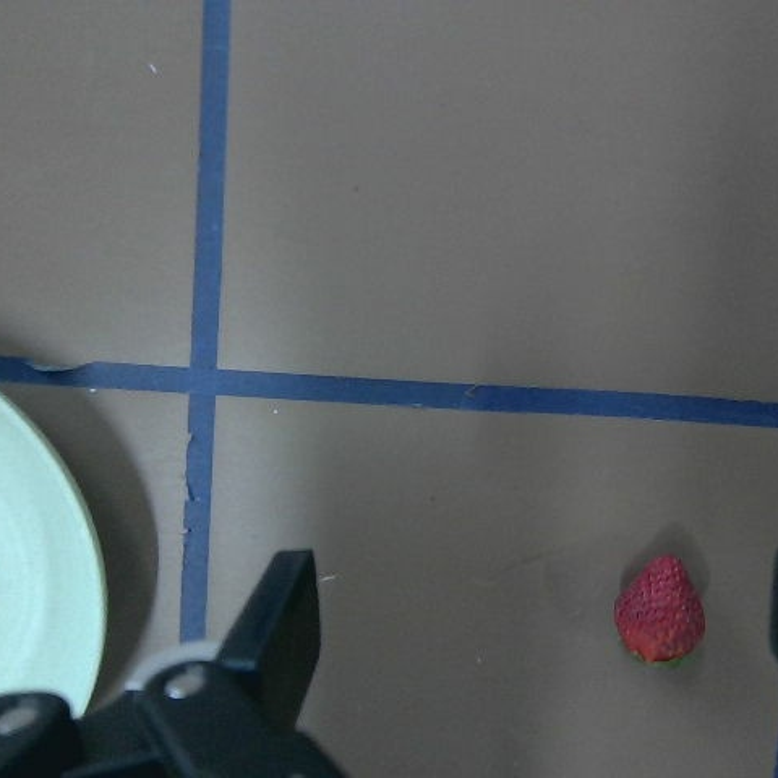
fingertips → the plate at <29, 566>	21.6 cm.
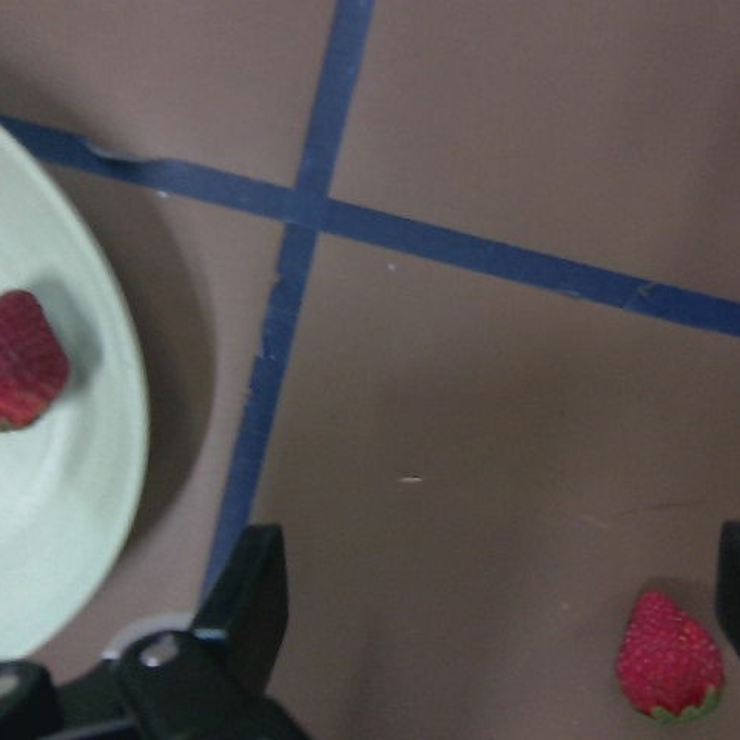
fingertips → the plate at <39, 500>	14.7 cm.
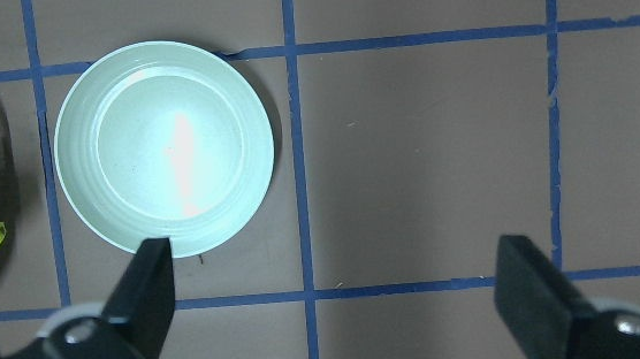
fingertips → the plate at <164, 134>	36.7 cm.
